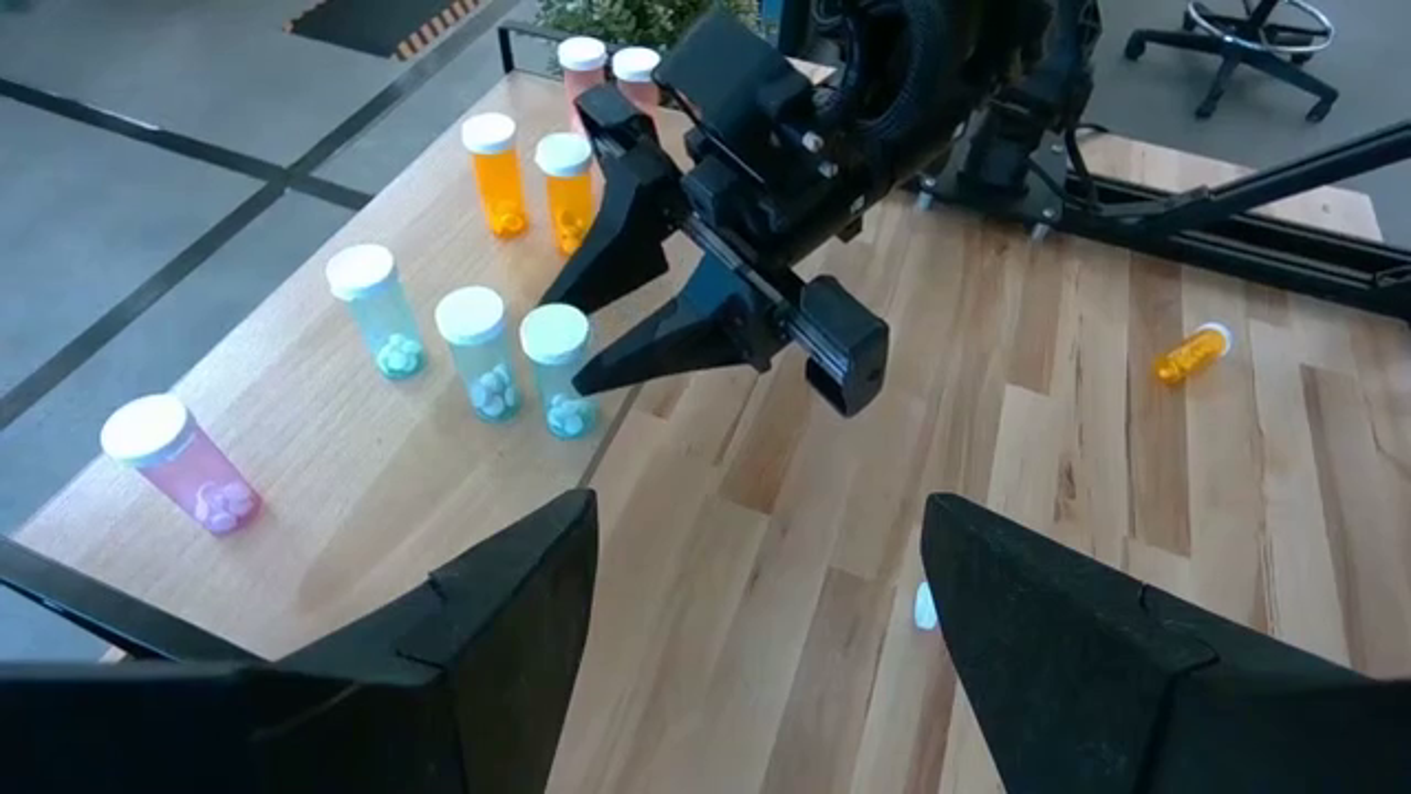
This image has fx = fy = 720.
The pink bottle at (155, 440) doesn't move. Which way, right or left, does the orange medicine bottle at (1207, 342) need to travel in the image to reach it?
left
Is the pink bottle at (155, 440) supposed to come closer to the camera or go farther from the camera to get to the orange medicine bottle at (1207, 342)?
farther
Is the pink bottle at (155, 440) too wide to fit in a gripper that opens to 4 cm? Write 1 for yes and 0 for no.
0
